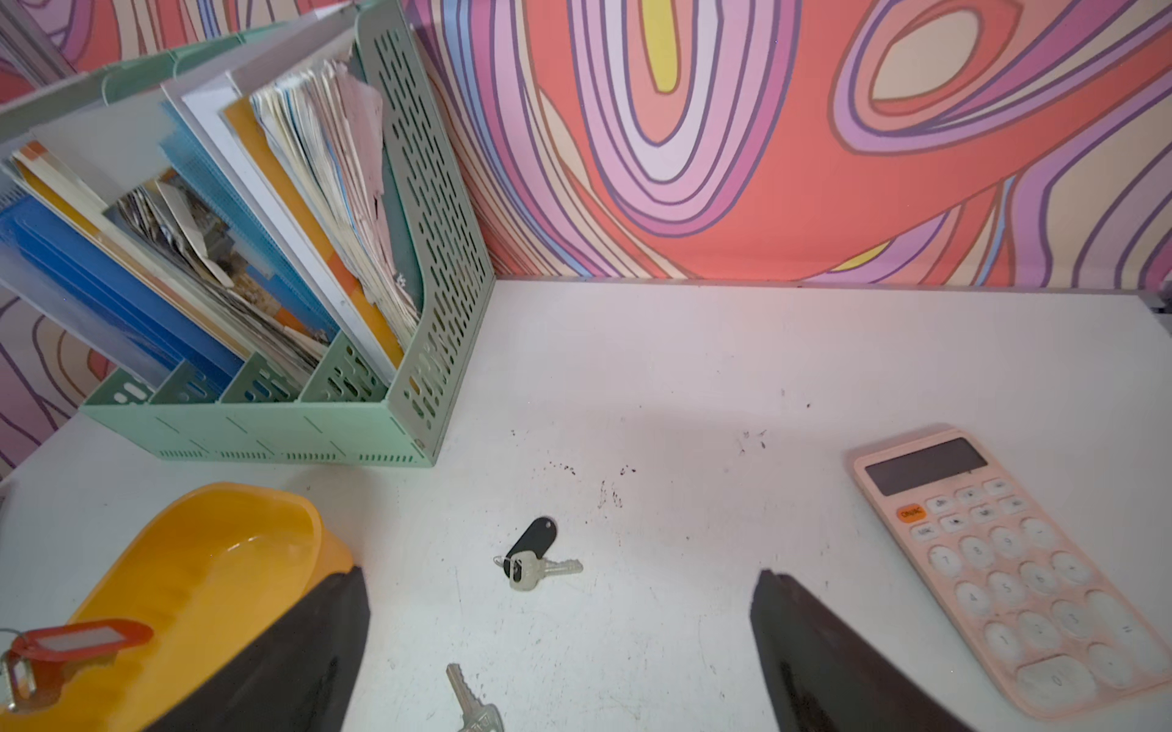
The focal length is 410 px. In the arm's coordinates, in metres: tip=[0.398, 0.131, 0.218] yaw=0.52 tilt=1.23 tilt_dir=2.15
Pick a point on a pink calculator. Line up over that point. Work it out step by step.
Pink calculator: at (1035, 616)
Spot straight below the gripper: (621, 712)
Offset right in the picture: about 0.237 m
Offset up in the picture: about 0.038 m
Picture right, in the arm's axes = (cos(yaw), sin(yaw)) = (cos(0.52), sin(0.52)) = (0.868, 0.497)
Picture up, in the arm's axes = (-sin(yaw), cos(yaw)) = (-0.497, 0.868)
Move = offset right * picture right + offset up * picture up = 0.237 * (0.868, 0.497) + 0.038 * (-0.497, 0.868) = (0.187, 0.151) m
New position = tip + move = (0.398, 0.131) + (0.187, 0.151) = (0.585, 0.282) m
Length of the move = sqrt(0.187^2 + 0.151^2) = 0.240 m
Already lined up (within 0.02 m)? 0.240 >= 0.02, so no
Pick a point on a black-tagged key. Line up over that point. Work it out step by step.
Black-tagged key: at (539, 537)
Spot straight below the gripper: (621, 712)
Offset right in the picture: about -0.056 m
Offset up in the picture: about 0.100 m
Picture right, in the arm's axes = (cos(yaw), sin(yaw)) = (cos(0.52), sin(0.52)) = (0.868, 0.497)
Picture up, in the arm's axes = (-sin(yaw), cos(yaw)) = (-0.497, 0.868)
Move = offset right * picture right + offset up * picture up = -0.056 * (0.868, 0.497) + 0.100 * (-0.497, 0.868) = (-0.098, 0.059) m
New position = tip + move = (0.398, 0.131) + (-0.098, 0.059) = (0.300, 0.190) m
Length of the move = sqrt((-0.098)^2 + 0.059^2) = 0.114 m
Already lined up (within 0.02 m)? 0.114 >= 0.02, so no
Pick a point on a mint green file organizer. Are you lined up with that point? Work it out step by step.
Mint green file organizer: at (356, 420)
Spot straight below the gripper: (621, 712)
Offset right in the picture: about -0.199 m
Offset up in the picture: about 0.172 m
Picture right, in the arm's axes = (cos(yaw), sin(yaw)) = (cos(0.52), sin(0.52)) = (0.868, 0.497)
Picture up, in the arm's axes = (-sin(yaw), cos(yaw)) = (-0.497, 0.868)
Move = offset right * picture right + offset up * picture up = -0.199 * (0.868, 0.497) + 0.172 * (-0.497, 0.868) = (-0.258, 0.050) m
New position = tip + move = (0.398, 0.131) + (-0.258, 0.050) = (0.140, 0.181) m
Length of the move = sqrt((-0.258)^2 + 0.050^2) = 0.263 m
Lined up (within 0.02 m)? 0.263 >= 0.02, so no
